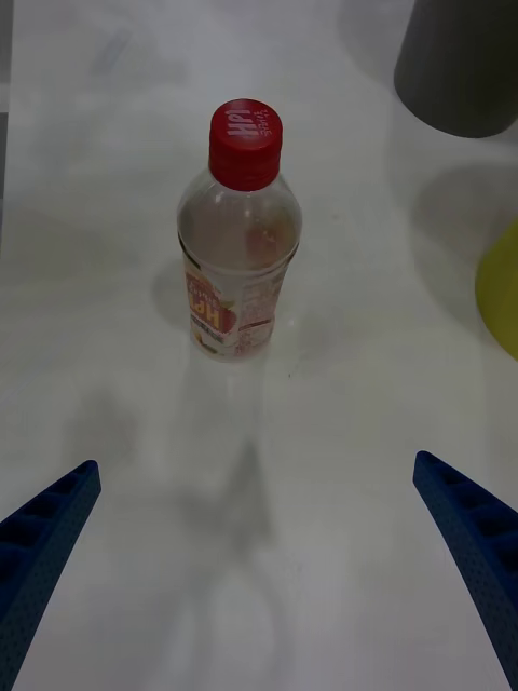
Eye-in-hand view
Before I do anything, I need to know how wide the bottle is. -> Roughly 6.5 centimetres.
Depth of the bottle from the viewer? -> It's 21.1 centimetres away.
